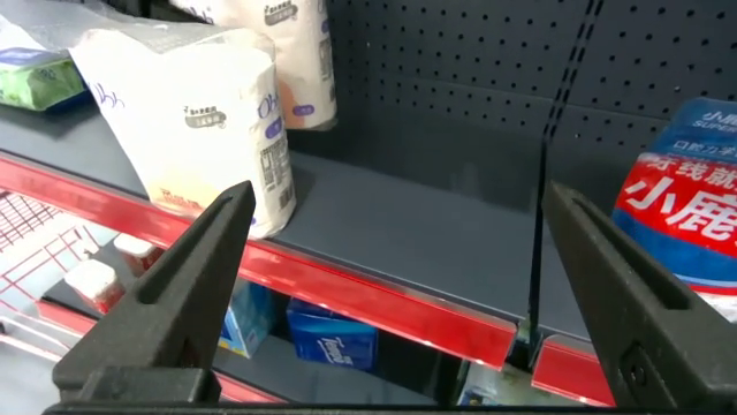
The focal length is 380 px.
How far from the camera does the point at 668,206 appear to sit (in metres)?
0.245

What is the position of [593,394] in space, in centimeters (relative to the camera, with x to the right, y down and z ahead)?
(17.0, 14.2, 27.9)

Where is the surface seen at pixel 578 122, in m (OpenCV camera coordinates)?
(0.264, -0.102, 0.466)

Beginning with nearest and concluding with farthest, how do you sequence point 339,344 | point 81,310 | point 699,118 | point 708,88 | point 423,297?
point 699,118
point 423,297
point 708,88
point 339,344
point 81,310

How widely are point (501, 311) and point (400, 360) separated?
40.0 cm

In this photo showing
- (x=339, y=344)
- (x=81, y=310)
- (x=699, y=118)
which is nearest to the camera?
(x=699, y=118)

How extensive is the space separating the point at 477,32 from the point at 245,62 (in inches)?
11.85

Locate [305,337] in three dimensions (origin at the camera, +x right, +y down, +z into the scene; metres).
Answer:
(-0.094, 0.208, 0.592)

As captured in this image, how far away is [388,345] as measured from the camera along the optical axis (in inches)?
26.17

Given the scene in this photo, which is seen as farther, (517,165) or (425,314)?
(517,165)

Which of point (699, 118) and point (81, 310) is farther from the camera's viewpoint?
point (81, 310)

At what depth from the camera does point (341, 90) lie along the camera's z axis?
560 mm

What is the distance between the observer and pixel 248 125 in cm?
27.6

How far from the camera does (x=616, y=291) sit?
0.086 meters

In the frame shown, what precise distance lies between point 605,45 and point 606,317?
43.2 cm

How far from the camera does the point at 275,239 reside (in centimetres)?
34.7

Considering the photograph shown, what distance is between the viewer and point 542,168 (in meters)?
0.439

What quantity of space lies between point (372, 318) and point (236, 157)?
0.568ft

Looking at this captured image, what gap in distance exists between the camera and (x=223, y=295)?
0.331ft

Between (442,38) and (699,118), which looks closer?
(699,118)

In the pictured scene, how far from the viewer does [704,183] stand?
23.0 cm

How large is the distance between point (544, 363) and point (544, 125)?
0.313 metres

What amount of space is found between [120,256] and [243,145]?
0.694 m
